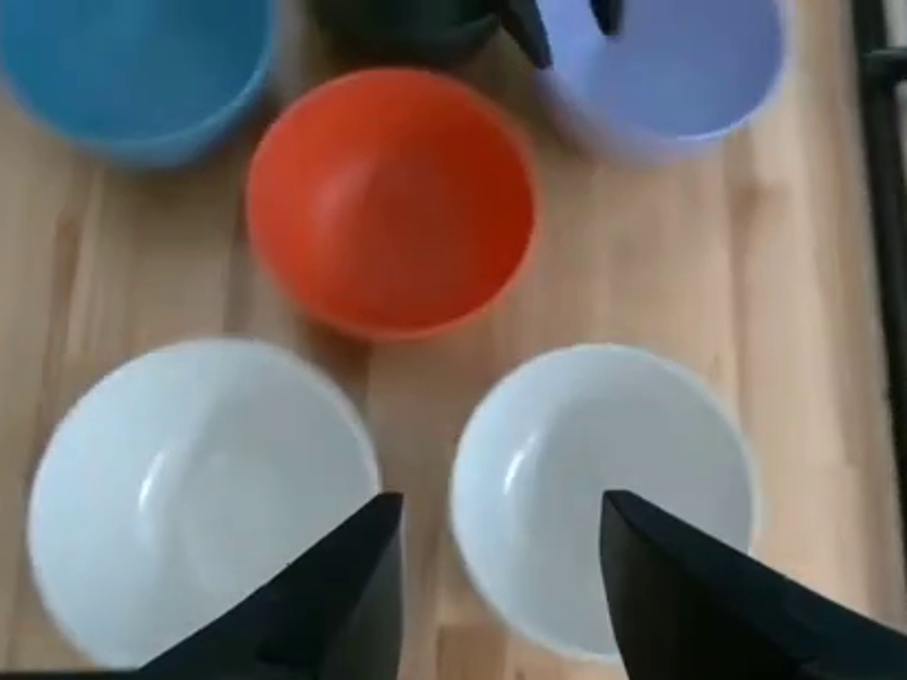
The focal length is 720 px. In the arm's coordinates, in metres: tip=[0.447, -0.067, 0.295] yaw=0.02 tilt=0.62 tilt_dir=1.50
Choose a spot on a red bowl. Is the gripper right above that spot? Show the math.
Red bowl: pixel (389, 199)
Spot straight below the gripper: (429, 570)
Error right in the image: about -0.027 m
Error up in the image: about 0.211 m
Image right, in the arm's axes = (cos(yaw), sin(yaw)) = (cos(0.02), sin(0.02)) = (1.000, 0.020)
Image up, in the arm's axes = (-sin(yaw), cos(yaw)) = (-0.020, 1.000)
Move = error right * image right + error up * image up = -0.027 * (1.000, 0.020) + 0.211 * (-0.020, 1.000) = (-0.031, 0.210) m
Goal = tip + move = (0.447, -0.067) + (-0.031, 0.210) = (0.416, 0.143) m
Length of the move = sqrt((-0.031)^2 + 0.210^2) = 0.212 m
Lined up (within 0.02 m)? 0.212 >= 0.02, so no
